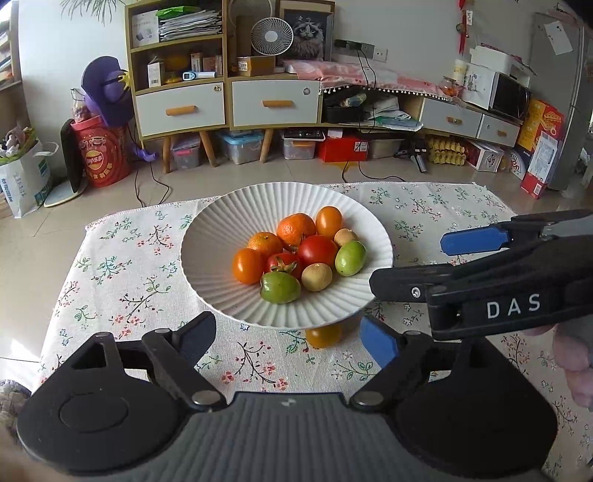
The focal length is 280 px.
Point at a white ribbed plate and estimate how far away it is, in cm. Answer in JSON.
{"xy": [223, 228], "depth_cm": 28.4}
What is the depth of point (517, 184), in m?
1.30
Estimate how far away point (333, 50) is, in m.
1.03
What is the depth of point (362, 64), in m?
0.97
